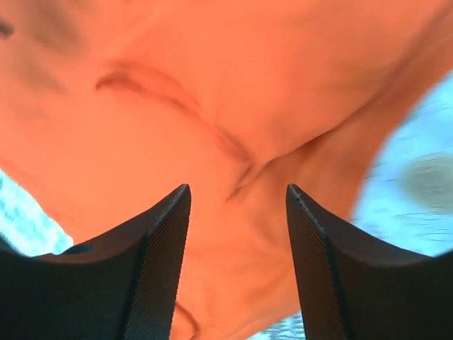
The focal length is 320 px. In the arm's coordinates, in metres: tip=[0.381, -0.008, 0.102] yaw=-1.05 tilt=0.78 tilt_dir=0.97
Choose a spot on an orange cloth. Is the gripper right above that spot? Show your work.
Orange cloth: at (237, 76)
Where the gripper would land: (287, 156)
Error right in the image ~ -0.038 m
Error up in the image ~ 0.056 m
Image right, in the arm's axes = (cos(yaw), sin(yaw)) = (cos(-1.05), sin(-1.05)) = (0.498, -0.867)
Image up, in the arm's axes = (-sin(yaw), cos(yaw)) = (0.867, 0.498)
Move = error right * image right + error up * image up = -0.038 * (0.498, -0.867) + 0.056 * (0.867, 0.498) = (0.030, 0.061) m
New position = tip + move = (0.381, -0.008) + (0.030, 0.061) = (0.411, 0.053) m
Distance to move = sqrt(0.030**2 + 0.061**2) = 0.068 m
Lined up (within 0.02 m)? 0.068 >= 0.02, so no
